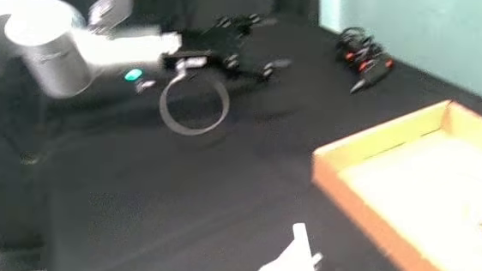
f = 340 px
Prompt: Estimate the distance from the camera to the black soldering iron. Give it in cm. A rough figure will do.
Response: 55

